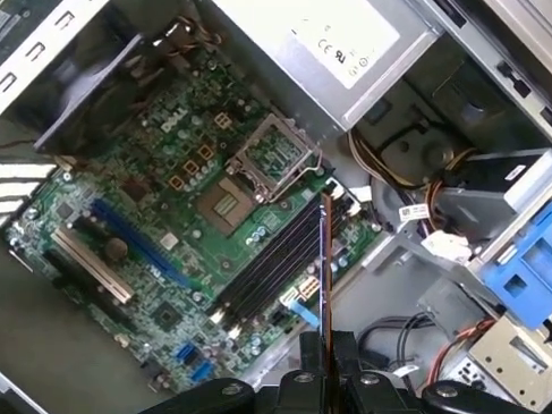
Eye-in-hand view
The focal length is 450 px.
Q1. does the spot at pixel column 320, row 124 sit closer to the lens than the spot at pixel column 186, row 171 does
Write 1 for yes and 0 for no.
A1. 1

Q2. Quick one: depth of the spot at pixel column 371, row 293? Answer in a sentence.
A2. The camera sees the spot at pixel column 371, row 293 at a depth of 16.7 in.

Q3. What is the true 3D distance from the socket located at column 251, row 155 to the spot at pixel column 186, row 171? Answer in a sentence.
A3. In the real scene, the socket located at column 251, row 155 and the spot at pixel column 186, row 171 are separated by 2.3 in, point to point.

